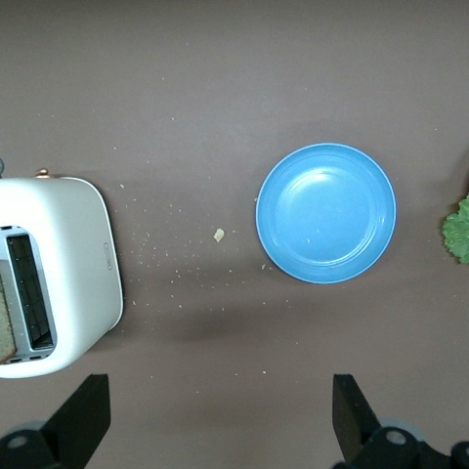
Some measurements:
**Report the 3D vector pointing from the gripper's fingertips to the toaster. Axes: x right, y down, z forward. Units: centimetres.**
(-20.3, -7.7, 23.4)

